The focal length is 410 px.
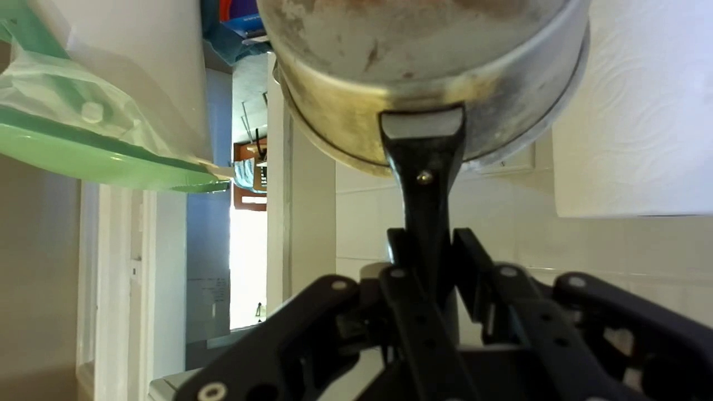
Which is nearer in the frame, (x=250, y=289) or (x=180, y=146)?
(x=180, y=146)

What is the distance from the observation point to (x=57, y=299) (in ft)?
8.57

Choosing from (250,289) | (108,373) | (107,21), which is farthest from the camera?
(250,289)

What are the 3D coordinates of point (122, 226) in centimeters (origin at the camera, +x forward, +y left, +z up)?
(180.7, 104.5, -10.1)

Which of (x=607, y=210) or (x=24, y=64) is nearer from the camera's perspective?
(x=607, y=210)

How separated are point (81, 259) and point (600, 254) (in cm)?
302.2

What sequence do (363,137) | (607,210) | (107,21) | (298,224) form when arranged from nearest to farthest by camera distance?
(363,137), (607,210), (107,21), (298,224)

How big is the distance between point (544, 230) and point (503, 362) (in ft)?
1.37

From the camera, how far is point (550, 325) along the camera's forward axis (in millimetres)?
93

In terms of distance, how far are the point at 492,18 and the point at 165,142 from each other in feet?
1.01

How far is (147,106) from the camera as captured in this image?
35.8 cm

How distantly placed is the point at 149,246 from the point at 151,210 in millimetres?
146

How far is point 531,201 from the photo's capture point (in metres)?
0.48

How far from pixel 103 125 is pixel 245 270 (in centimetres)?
389.8

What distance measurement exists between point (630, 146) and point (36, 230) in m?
3.15

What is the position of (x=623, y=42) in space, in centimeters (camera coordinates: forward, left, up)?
(28.0, -18.1, 11.1)

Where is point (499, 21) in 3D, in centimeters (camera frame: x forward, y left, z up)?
(13.4, -4.6, 5.9)

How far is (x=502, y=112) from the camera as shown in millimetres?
154

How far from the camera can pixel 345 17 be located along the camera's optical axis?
0.14 m

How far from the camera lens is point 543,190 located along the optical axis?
470 millimetres

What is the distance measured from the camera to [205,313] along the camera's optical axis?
3.55m

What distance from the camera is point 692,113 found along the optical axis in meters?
0.24

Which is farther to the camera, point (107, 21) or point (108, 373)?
point (108, 373)
